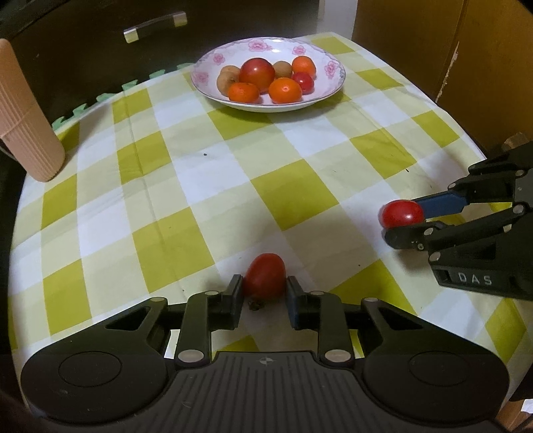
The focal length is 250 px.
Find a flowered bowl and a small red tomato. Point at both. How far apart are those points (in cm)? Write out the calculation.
Flowered bowl: at (270, 48), depth ≈ 29.7 cm
Small red tomato: at (263, 283), depth ≈ 14.6 cm
Offset in the image plane ≈ 29.1 cm
Depth offset = 29.7 − 14.6 = 15.1 cm
Straight-line distance = √(offset in the image plane² + depth offset²) = √(29.1² + 15.1²) = 32.8 cm
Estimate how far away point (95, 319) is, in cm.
15.2
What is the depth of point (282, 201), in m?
0.206
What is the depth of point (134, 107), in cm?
27.2
